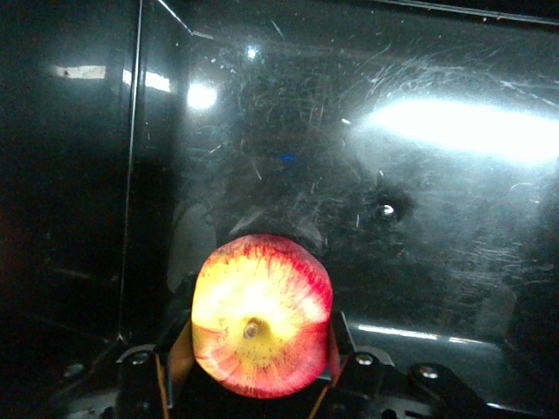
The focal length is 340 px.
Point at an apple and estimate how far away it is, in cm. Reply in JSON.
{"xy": [263, 300], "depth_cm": 14.1}
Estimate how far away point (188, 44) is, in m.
0.18
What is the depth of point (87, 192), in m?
0.17
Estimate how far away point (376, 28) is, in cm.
17.3
